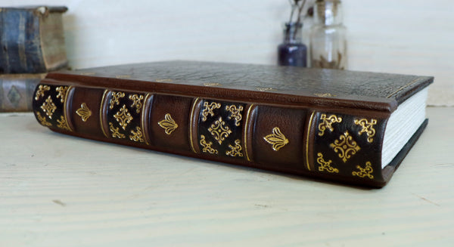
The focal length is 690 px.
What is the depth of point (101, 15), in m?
0.732
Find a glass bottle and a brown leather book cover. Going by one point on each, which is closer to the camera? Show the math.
Glass bottle: at (292, 47), depth ≈ 65.3 cm
Brown leather book cover: at (245, 115), depth ≈ 42.1 cm
Depths: 42.1 < 65.3
Answer: brown leather book cover
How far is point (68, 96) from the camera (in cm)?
50.2
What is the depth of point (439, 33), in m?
0.663
